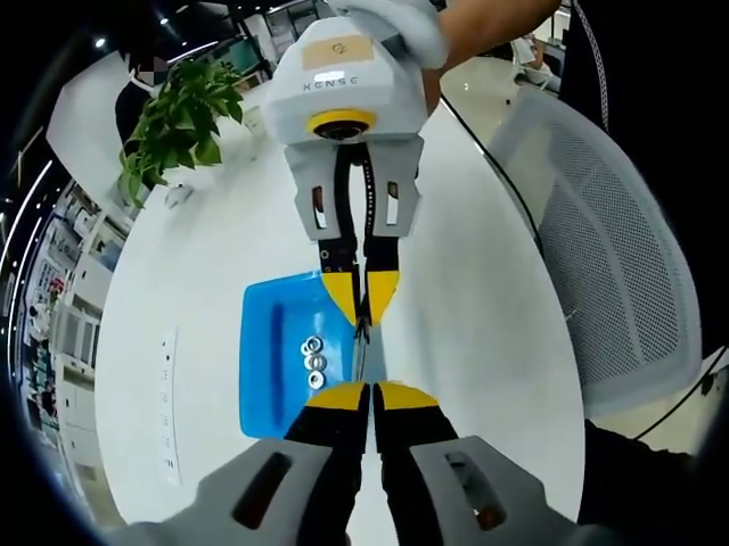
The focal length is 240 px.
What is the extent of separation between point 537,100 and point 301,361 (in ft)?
1.581

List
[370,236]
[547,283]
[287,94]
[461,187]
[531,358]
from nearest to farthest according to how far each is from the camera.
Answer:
[287,94]
[370,236]
[531,358]
[547,283]
[461,187]

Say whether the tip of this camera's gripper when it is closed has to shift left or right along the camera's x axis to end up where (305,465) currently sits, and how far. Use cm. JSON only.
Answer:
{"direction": "left", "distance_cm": 2.0}

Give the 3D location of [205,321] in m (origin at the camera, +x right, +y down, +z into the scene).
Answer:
(-0.256, 0.074, 0.307)

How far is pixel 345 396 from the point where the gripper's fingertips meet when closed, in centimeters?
2.8

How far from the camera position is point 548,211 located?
27.8 centimetres

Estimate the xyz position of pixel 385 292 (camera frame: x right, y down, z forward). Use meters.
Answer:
(0.011, 0.013, 0.160)

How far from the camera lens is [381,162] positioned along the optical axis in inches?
5.17

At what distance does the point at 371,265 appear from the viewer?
0.155 m

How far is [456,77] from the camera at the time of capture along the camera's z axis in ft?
7.276

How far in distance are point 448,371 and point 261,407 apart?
0.202 meters

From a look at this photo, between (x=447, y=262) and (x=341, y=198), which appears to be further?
(x=447, y=262)

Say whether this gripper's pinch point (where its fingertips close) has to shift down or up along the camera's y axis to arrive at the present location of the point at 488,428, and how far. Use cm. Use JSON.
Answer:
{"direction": "down", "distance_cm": 9.5}

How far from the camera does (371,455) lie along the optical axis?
191 millimetres

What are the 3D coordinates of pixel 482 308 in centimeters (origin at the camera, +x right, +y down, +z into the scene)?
(12.3, 3.8, 24.1)

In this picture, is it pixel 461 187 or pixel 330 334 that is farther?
pixel 461 187

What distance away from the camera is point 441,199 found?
0.321 meters

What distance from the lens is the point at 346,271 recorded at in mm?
157

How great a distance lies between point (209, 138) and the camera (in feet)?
1.196

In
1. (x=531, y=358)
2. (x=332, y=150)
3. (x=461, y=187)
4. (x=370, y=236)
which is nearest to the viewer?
(x=332, y=150)

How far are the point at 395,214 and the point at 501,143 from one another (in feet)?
1.047

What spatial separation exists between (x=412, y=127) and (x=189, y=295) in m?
0.433

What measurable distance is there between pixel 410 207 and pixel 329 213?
0.050 m

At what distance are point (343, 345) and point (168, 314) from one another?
366 mm

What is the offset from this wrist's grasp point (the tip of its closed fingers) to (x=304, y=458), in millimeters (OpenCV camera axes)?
(-21, -9, -67)

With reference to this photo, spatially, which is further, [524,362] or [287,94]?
[524,362]

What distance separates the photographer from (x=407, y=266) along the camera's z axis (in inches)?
11.15
